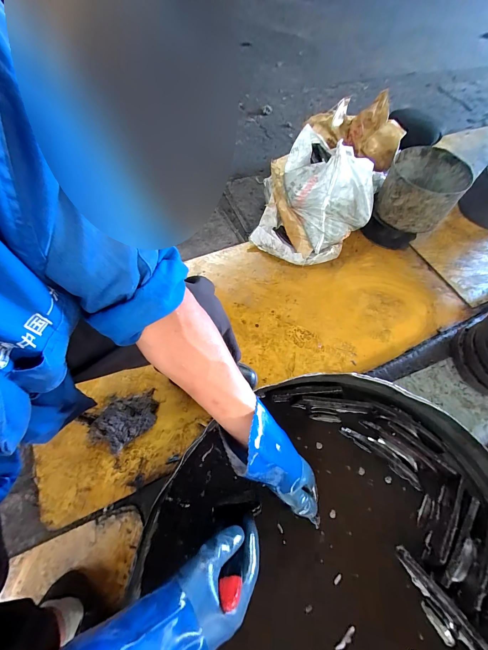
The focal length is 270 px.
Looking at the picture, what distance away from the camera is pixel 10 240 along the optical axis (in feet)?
0.641

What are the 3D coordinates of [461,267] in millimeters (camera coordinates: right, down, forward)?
(906, -238, 1132)

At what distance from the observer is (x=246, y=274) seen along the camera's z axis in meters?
1.102

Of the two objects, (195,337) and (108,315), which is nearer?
(108,315)

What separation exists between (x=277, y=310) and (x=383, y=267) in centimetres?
50.9

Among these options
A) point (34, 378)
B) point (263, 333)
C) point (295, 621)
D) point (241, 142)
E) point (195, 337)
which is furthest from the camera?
point (241, 142)

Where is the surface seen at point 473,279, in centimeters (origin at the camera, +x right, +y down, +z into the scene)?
(93.4, -18.3, 110.4)

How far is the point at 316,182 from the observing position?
1.037 metres

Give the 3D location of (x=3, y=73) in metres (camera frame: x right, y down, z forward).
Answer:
(-0.133, -0.139, 0.151)

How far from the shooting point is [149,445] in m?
0.782

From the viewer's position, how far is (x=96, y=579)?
2.128 feet

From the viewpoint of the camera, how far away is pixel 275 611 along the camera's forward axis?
370 mm

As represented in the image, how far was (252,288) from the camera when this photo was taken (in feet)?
3.526

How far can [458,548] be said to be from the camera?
0.401 meters

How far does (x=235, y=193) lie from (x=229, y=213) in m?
0.130

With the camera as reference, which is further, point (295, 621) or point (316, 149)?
point (316, 149)

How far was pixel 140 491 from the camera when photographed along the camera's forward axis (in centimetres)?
72.0

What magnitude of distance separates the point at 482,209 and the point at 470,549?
1338 mm

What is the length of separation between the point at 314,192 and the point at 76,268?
1.030 m

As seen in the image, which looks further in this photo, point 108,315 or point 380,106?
point 380,106

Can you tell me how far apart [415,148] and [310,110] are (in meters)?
0.925

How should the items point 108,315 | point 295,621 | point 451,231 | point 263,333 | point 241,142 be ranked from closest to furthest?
1. point 108,315
2. point 295,621
3. point 263,333
4. point 451,231
5. point 241,142

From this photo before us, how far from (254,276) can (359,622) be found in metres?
0.948
